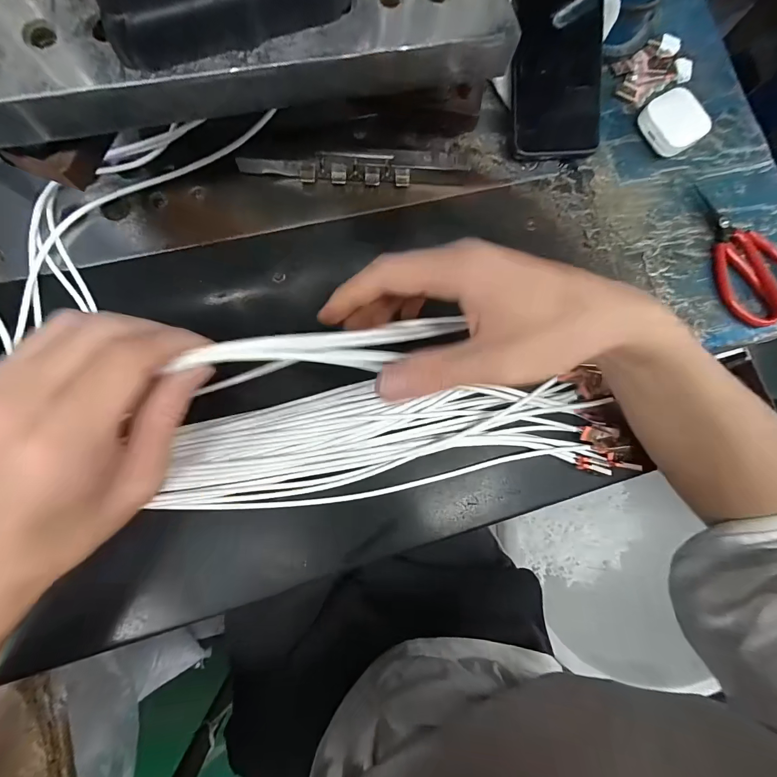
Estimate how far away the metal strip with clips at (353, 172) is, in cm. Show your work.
Opposite edges: (239, 170), (470, 170)
Real span ~ 17.9 cm
Apparent span = 470 - 239 = 231 px
Focal length ~ 370 px
Distance from the camera = focal length * real span / apparent span = 370 * 17.9 / 231 = 28.7 cm
